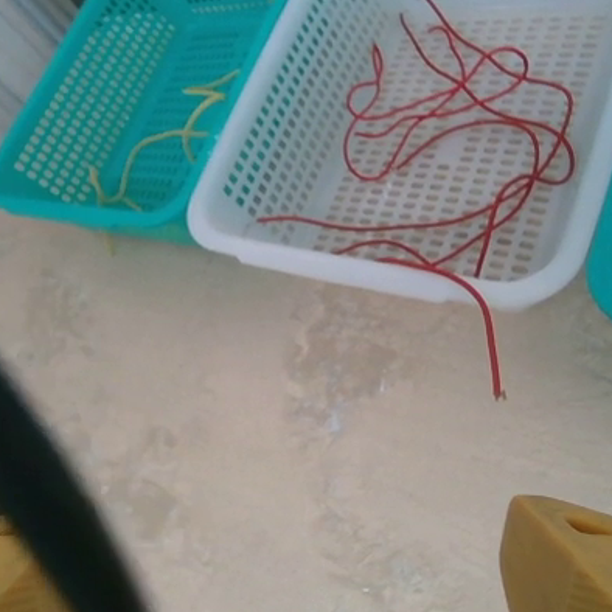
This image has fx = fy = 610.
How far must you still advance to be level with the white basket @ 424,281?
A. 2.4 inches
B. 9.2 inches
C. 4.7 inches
B

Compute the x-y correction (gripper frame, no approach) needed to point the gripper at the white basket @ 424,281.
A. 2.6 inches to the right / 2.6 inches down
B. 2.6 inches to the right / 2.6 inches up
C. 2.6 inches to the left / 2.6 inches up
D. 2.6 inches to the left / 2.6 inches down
A

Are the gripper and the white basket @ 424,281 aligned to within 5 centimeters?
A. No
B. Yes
A

